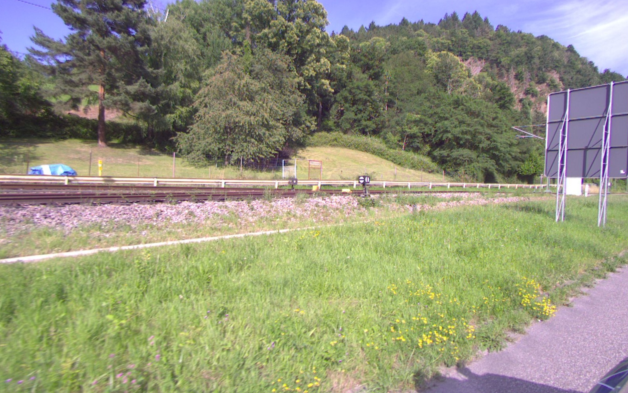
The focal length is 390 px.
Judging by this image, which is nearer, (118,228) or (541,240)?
(118,228)

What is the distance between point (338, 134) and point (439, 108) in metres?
17.0

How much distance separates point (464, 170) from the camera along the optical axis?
2108 inches

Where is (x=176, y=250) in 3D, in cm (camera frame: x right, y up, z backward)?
(-209, -79, -585)

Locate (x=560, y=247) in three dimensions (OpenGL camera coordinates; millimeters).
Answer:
(5060, -1011, -8293)

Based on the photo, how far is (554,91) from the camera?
1475 cm

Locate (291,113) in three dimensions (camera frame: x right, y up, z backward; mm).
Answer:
(-2813, 9815, -47868)

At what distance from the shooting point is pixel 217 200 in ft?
34.5

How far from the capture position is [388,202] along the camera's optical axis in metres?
14.9

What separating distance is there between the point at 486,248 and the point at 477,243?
2.63ft

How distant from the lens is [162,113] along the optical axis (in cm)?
3989

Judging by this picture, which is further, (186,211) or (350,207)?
(350,207)

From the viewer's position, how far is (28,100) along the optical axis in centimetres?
3517

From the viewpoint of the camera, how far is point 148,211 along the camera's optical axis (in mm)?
8311

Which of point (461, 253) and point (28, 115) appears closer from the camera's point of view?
point (461, 253)

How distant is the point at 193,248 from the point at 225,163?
1353 inches

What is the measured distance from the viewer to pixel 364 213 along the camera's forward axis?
12676 millimetres

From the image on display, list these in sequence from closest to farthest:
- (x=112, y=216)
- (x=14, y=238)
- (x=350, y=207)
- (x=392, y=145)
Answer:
(x=14, y=238) < (x=112, y=216) < (x=350, y=207) < (x=392, y=145)

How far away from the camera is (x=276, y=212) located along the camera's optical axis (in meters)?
10.7

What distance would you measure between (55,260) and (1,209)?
302 centimetres

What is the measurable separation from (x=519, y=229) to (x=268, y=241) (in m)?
6.07

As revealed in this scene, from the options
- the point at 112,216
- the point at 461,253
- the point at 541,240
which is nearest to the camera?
the point at 461,253

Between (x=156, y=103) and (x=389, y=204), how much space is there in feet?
110
